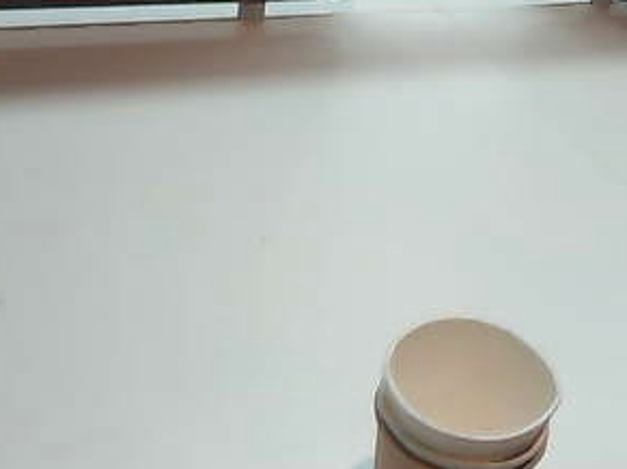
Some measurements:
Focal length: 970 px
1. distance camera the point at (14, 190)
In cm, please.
65 cm
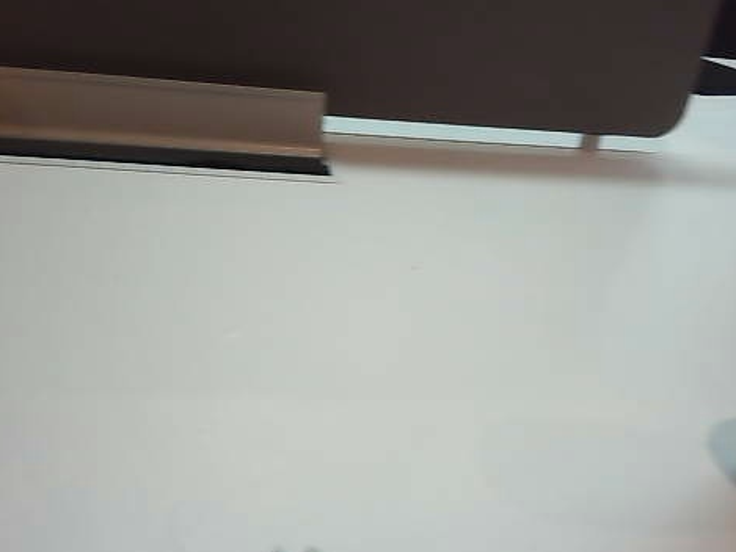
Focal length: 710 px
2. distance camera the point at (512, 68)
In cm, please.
77 cm
